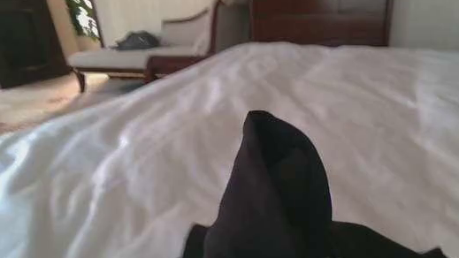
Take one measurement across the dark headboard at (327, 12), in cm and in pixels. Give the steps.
Physical span ≈ 111.8 cm
Opposite edges: (251, 11), (391, 13)
Span in the image = √((391 - 251)² + (13 - 11)²) = 140 px
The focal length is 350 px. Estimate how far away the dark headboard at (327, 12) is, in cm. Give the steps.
Distance = focal length × physical span / span in the image = 350 × 111.8 / 140 = 279.5 cm
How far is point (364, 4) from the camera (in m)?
2.58
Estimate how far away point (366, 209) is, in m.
0.39
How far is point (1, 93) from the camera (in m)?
3.77
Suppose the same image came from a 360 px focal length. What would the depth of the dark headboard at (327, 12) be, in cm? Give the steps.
Distance = focal length × physical span / span in the image = 360 × 111.8 / 140 = 287.5 cm
